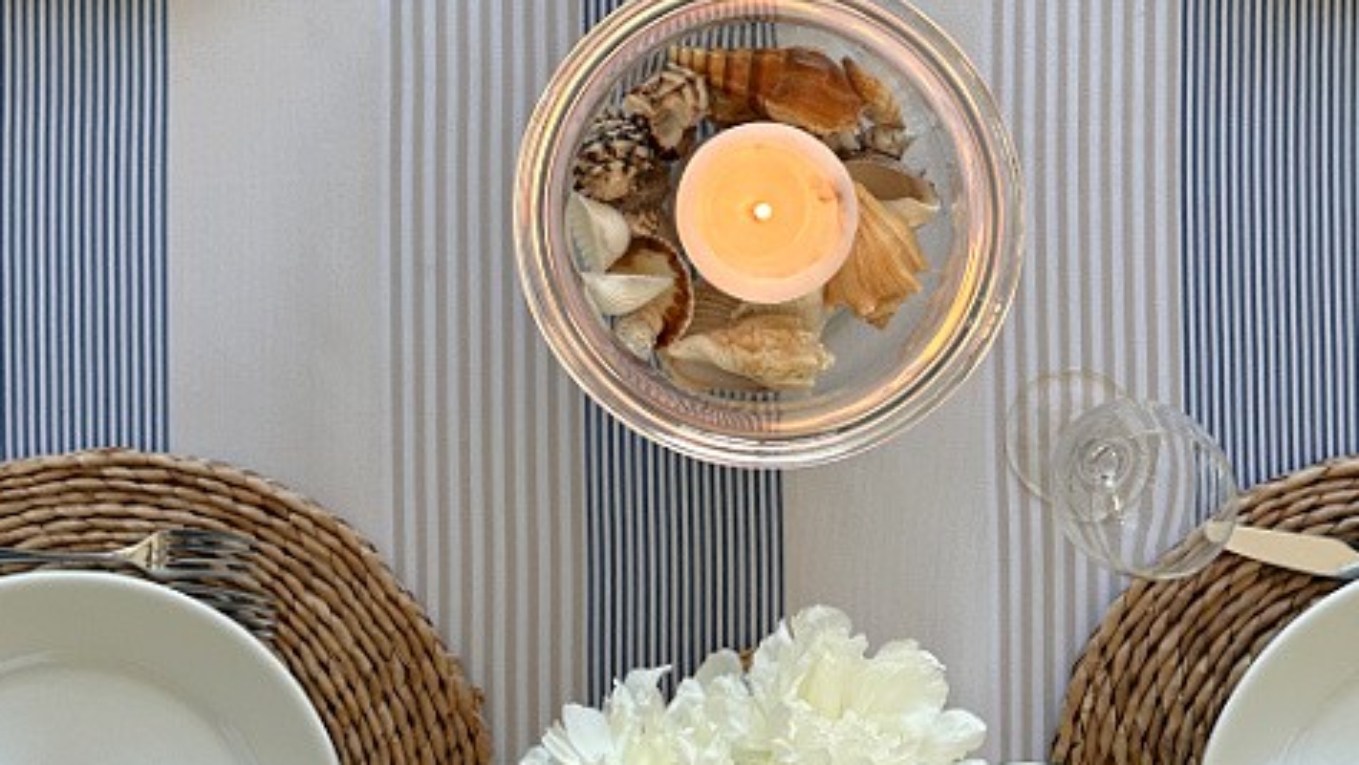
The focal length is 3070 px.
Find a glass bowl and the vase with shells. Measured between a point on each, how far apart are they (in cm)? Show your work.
Glass bowl: at (852, 342), depth ≈ 135.5 cm
Vase with shells: at (660, 273), depth ≈ 133.7 cm
Gap across the image ≈ 9.0 cm
Depth gap = 135.5 - 133.7 = 1.8 cm
Distance = √(gap across the image² + depth gap²) = √(9.0² + 1.8²) = 9.2 cm
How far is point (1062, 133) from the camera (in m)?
1.52
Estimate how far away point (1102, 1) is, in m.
1.52
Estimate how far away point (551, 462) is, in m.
1.51
